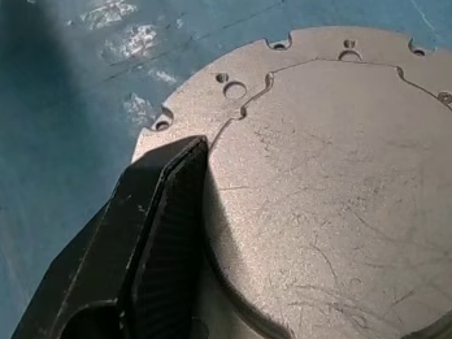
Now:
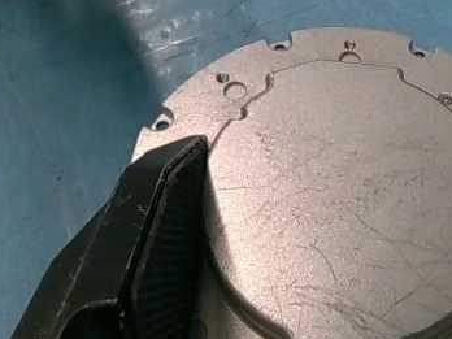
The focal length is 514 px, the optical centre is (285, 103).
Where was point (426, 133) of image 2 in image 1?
moved
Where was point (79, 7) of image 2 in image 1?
[17, 32]
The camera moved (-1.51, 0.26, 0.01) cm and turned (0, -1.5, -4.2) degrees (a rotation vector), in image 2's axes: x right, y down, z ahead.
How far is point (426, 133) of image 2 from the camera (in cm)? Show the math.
In image 1: it moved, so can't triangulate
Estimated depth ≈ 9.8 cm
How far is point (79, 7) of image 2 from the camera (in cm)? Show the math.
In image 1: (17, 32)
Lens distortion: small
Without the rotation = (17, 32) rotated by (0, 1.5, 4.2) degrees = (40, 14)
Parallax in x = 40 − 79 = -39 px
Pixels from centre = 40 − 285 = -245 px
Depth = (focal length × move right − pixels from centre × move ahead) ÷ parallax = (514 × (-1.51) − (-245) × 0.01) ÷ (-39) = (-776.14 − (-2.45)) ÷ (-39) = -773.69 ÷ (-39) = 19.8 cm
